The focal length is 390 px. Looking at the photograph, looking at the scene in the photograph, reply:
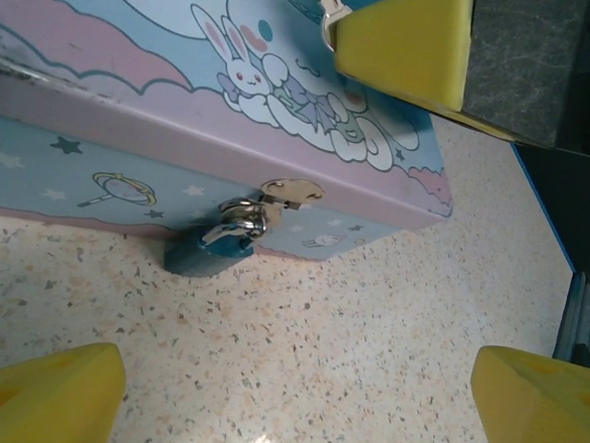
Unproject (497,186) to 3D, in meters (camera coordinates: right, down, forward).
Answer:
(0.247, -0.042, 0.478)

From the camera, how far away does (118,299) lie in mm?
135

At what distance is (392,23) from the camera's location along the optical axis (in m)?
0.11

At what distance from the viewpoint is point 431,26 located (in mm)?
100

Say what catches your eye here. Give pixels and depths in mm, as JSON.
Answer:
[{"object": "speckled table", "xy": [322, 363], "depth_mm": 188}, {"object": "silver shackle", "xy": [240, 224], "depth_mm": 130}, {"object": "padlock", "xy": [212, 253], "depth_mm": 136}, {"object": "hasp", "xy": [291, 192], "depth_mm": 120}]

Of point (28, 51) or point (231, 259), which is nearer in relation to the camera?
point (28, 51)

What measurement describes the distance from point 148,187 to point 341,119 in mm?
65

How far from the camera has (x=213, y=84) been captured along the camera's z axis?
0.10 meters

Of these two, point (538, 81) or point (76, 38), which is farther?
point (538, 81)

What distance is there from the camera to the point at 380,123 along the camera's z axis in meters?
0.15

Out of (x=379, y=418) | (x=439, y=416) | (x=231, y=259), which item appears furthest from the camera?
(x=439, y=416)

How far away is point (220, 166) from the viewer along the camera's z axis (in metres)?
0.10

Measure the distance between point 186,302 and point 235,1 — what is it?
0.348ft

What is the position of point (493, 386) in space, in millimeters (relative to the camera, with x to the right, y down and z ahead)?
(43, 36, 85)

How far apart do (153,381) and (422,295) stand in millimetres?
196

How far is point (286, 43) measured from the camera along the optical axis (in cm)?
12.4

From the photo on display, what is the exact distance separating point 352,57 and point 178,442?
0.14 m

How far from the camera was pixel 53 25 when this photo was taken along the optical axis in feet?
0.23
